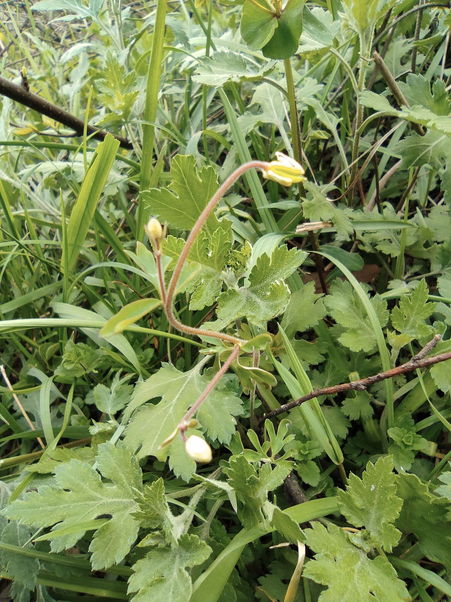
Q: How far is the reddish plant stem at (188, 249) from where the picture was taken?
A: approx. 0.169 m
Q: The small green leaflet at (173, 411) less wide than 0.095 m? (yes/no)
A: yes
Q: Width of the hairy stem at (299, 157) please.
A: approx. 0.004 m
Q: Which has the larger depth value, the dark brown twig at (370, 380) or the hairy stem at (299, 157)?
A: the hairy stem
